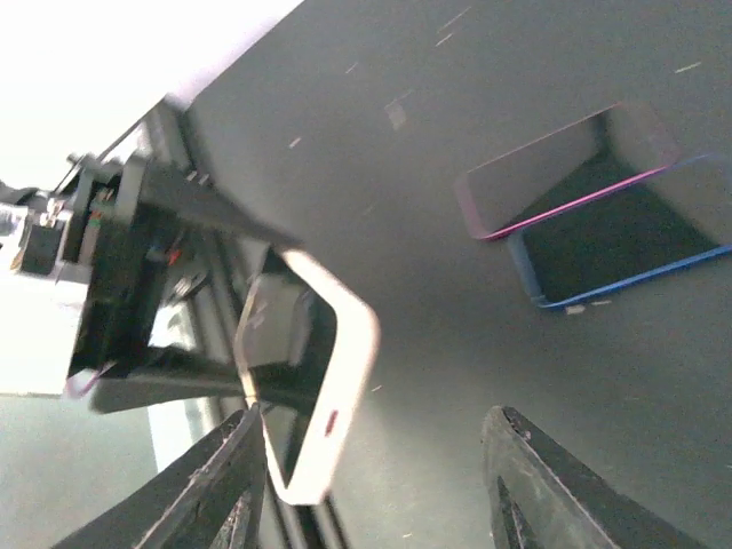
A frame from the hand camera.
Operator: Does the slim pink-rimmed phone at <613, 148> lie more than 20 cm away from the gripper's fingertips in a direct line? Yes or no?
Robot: yes
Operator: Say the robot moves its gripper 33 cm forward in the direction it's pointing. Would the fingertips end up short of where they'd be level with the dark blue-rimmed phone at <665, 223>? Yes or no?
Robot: no
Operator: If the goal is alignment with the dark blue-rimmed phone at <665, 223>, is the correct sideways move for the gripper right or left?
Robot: right
